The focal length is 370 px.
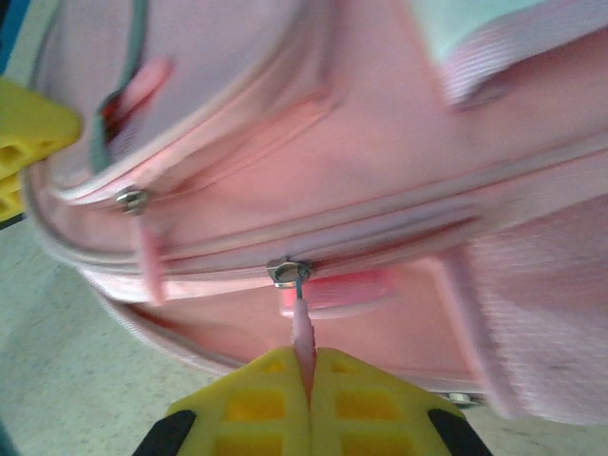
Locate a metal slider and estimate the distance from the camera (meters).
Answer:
[289, 272], 0.114 meters

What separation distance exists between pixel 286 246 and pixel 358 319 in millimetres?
36

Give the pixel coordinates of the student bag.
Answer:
(379, 142)

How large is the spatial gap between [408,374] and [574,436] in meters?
0.087

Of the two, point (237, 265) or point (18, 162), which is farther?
point (18, 162)

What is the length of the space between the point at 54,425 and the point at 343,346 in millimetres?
327

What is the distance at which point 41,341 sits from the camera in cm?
35.2

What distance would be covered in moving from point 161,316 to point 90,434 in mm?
228

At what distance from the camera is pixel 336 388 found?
0.070m

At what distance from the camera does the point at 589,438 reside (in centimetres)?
15.1

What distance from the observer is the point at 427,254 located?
0.108 meters

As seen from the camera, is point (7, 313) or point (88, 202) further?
point (7, 313)

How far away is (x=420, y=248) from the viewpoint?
0.107 meters

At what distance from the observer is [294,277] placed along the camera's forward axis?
0.113 m

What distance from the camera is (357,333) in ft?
0.425

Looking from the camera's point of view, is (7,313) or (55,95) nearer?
(55,95)

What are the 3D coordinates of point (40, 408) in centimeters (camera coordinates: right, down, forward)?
(-24.3, 16.1, 33.7)

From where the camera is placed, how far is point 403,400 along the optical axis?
66mm

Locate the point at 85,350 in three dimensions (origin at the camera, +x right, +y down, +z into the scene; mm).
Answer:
(-189, 102, 317)
